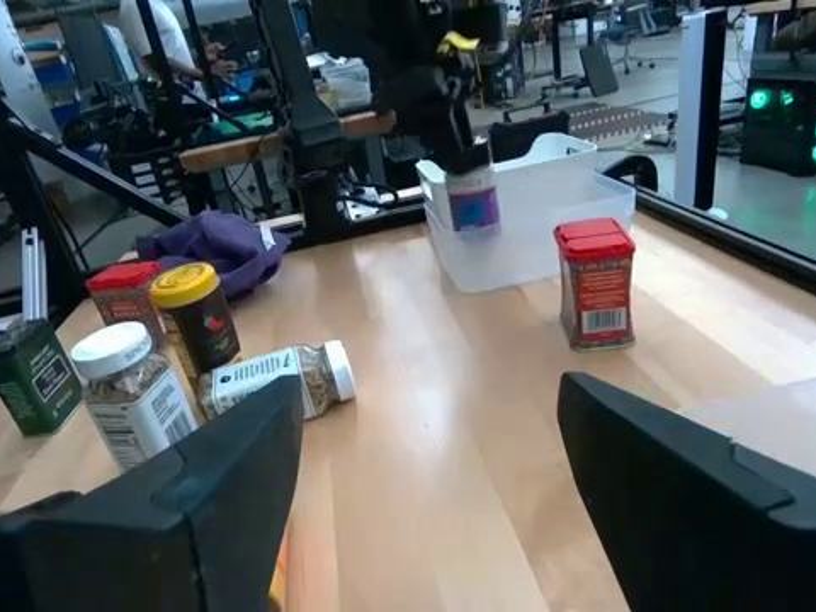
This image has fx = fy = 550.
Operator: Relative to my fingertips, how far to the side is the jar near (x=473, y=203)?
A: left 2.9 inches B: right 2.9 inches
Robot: B
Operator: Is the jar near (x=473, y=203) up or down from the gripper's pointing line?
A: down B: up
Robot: A
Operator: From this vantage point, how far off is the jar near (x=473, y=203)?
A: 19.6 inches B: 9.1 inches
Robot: A
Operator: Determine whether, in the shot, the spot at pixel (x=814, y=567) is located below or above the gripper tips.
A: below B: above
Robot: A
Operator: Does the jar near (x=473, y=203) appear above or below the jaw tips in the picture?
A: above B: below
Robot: A
